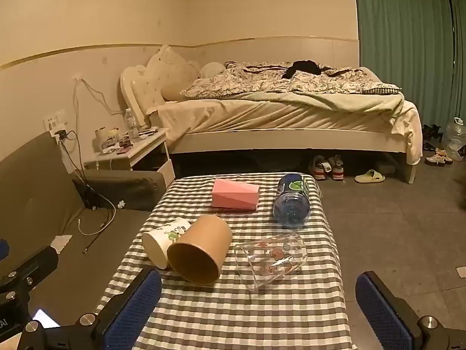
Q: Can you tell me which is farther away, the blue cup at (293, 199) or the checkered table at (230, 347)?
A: The blue cup.
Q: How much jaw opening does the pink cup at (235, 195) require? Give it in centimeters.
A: 6.1 centimeters.
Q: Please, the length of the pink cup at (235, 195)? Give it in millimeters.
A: 100 millimeters.
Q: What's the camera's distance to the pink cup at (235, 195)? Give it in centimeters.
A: 49.0 centimeters.
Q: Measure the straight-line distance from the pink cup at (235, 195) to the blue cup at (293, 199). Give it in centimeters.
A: 12.5 centimeters.
